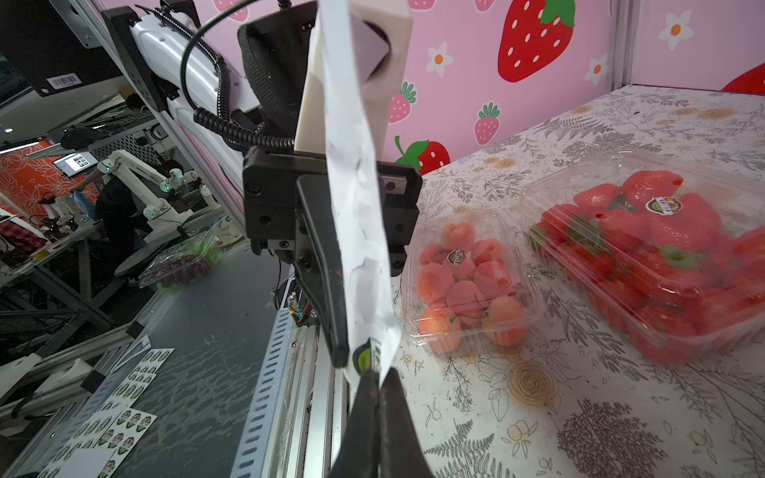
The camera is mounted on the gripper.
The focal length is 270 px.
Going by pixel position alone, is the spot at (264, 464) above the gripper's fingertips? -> no
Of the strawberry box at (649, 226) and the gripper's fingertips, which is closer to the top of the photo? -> the strawberry box at (649, 226)
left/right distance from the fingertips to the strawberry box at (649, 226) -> 24.4 cm to the right
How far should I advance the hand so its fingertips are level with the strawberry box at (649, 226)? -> 15.8 cm
